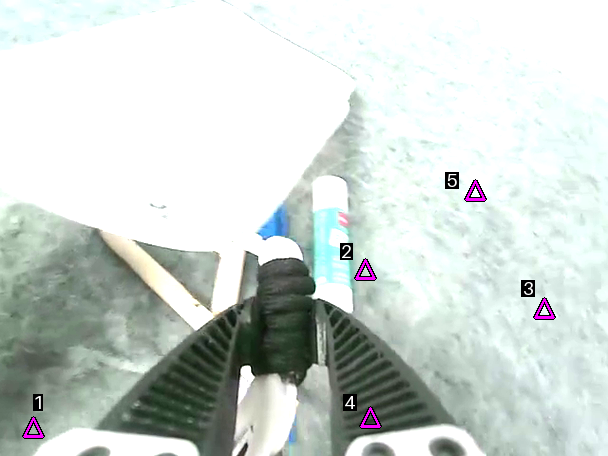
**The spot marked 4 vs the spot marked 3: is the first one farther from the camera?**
no

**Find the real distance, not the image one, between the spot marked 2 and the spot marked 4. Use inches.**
Close to 6.5 inches.

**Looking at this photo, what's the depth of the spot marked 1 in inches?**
About 7.6 inches from the camera.

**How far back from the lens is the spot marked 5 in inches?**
I'd say 10.9 inches.

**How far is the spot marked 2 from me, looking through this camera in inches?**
Approximately 9.7 inches.

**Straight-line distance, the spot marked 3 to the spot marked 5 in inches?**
The distance is about 3.2 inches.

